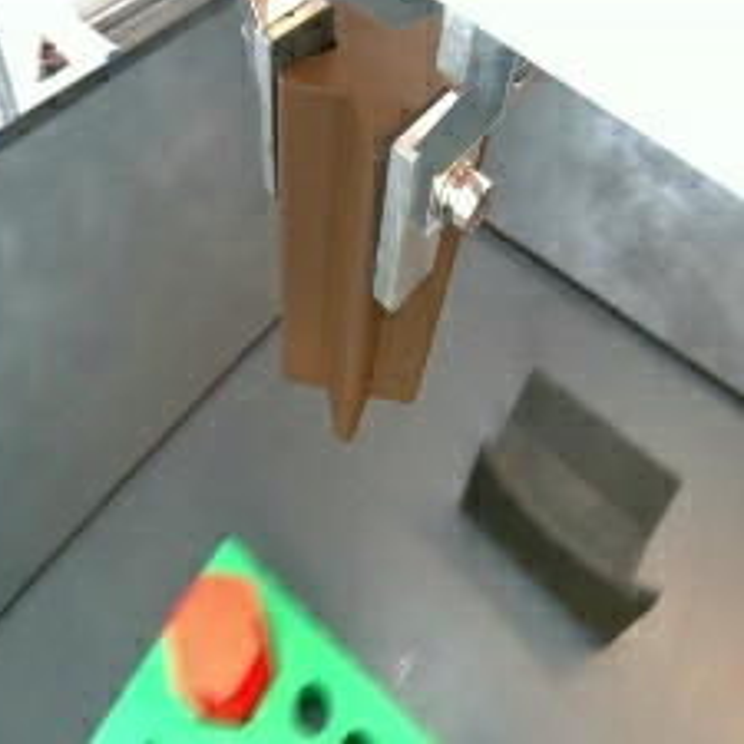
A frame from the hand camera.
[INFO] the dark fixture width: 142 millimetres.
